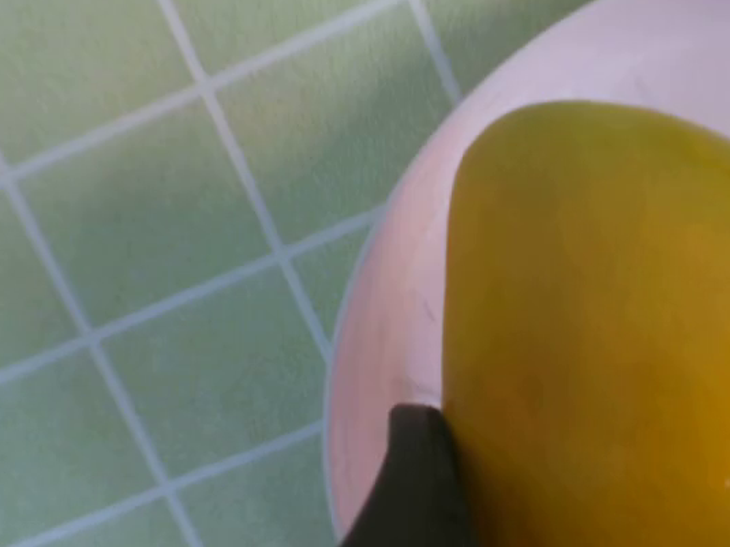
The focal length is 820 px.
The depth of the mango at column 613, row 371 is 9.4 centimetres.
The photo places pixel column 30, row 57 at a depth of 18.1 centimetres.
The real-world distance between the mango at column 613, row 371 and pixel column 468, row 111 is approximately 9.0 centimetres.
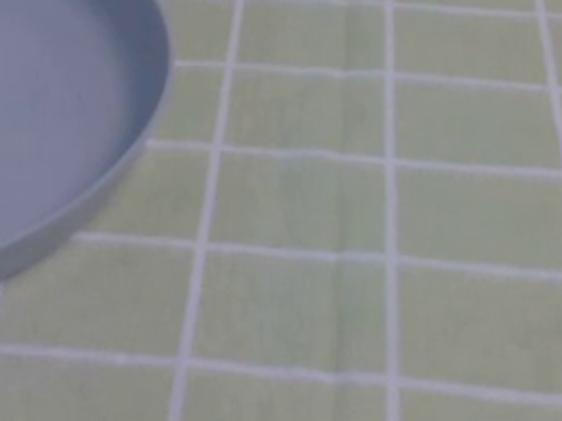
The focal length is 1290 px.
The depth of pixel column 135, row 9 is 40.2 centimetres.
The photo places pixel column 73, row 419 at a depth of 29.1 centimetres.
The real-world distance between pixel column 307, row 373 and pixel column 239, row 58 is approximately 13.6 centimetres.
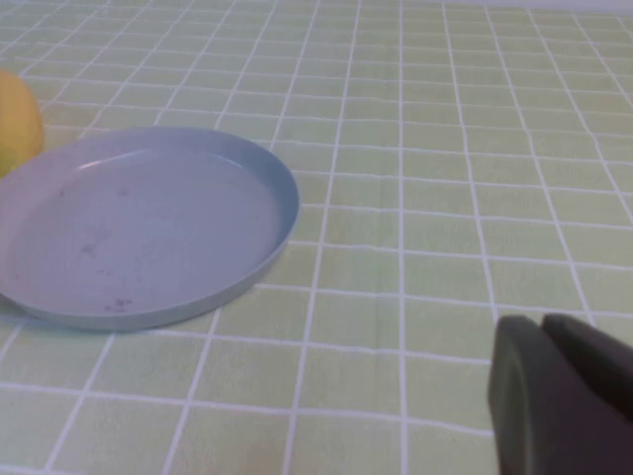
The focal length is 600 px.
The depth of the grey-blue plate at column 282, row 223 is 37.8 centimetres.
The photo places pixel column 604, row 114 at a depth of 53.9 centimetres.
The real-world distance between the grey-blue plate at column 282, row 223 and pixel column 328, row 27 is approximately 41.5 centimetres.
